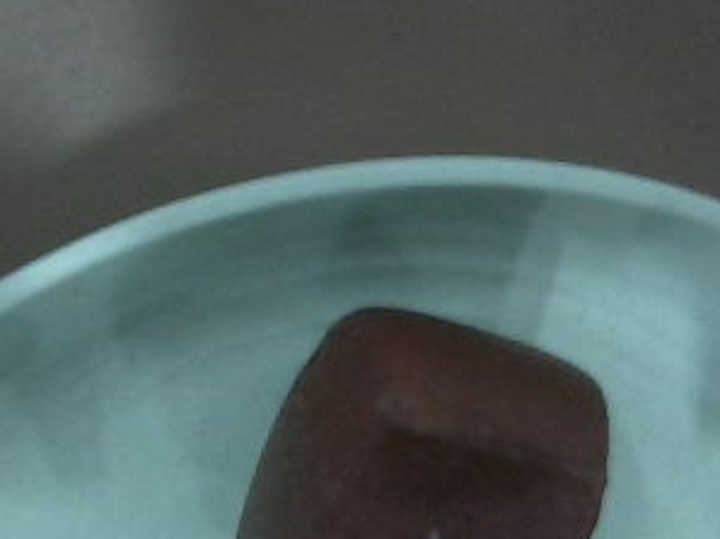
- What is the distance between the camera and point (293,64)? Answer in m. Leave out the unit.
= 0.147
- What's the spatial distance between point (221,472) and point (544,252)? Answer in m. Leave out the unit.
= 0.057
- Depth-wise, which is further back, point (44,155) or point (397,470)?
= point (44,155)
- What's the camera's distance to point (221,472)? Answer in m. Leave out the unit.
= 0.166
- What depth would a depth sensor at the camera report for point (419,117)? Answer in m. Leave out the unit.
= 0.153
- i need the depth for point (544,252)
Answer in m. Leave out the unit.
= 0.155
